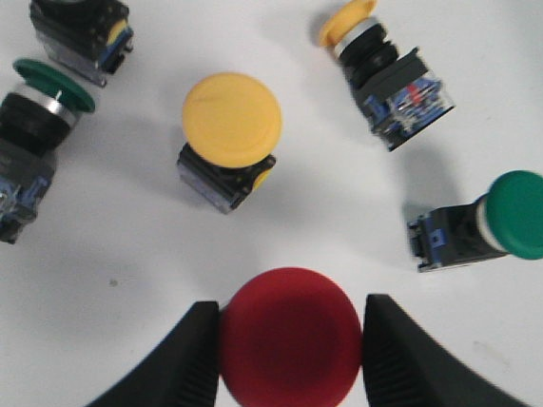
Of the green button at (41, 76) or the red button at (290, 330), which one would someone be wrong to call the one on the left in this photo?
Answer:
The red button.
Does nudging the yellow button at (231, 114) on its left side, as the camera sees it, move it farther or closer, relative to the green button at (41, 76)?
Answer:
Farther.
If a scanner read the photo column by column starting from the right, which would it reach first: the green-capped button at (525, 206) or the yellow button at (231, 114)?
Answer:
The green-capped button.
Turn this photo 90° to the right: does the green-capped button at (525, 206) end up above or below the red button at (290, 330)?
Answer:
Below.
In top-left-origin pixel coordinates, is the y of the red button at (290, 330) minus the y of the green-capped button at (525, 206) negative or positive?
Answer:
Positive.
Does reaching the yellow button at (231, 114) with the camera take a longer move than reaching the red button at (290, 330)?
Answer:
Yes.
